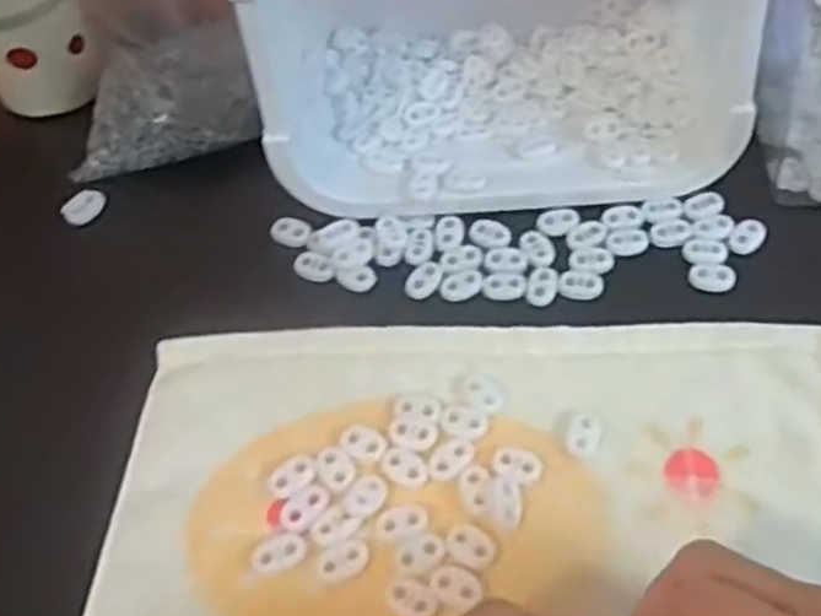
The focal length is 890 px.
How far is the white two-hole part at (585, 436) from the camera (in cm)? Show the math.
Opposite edges: (582, 413), (583, 459)
Actual span ≈ 2.0 cm
Apparent span = sqrt((583 - 582)^2 + (459 - 413)^2) = 46 px
Distance from the camera = focal length * actual span / apparent span = 890 * 2.0 / 46 = 38.7 cm
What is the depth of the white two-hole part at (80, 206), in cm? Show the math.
Opposite edges: (65, 221), (104, 193)
Actual span ≈ 2.8 cm
Apparent span = sqrt((104 - 65)^2 + (221 - 193)^2) = 48 px
Distance from the camera = focal length * actual span / apparent span = 890 * 2.8 / 48 = 51.9 cm
